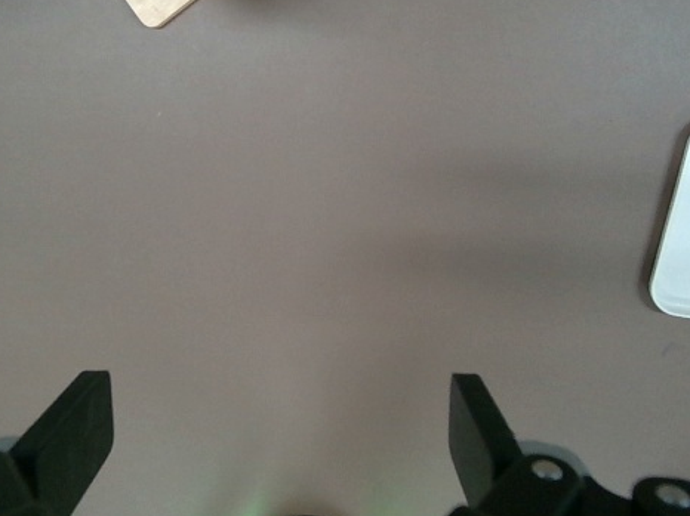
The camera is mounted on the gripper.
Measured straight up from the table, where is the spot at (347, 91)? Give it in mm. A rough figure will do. 0 mm
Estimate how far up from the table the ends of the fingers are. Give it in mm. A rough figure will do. 474 mm
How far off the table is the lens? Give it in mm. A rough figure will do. 623 mm
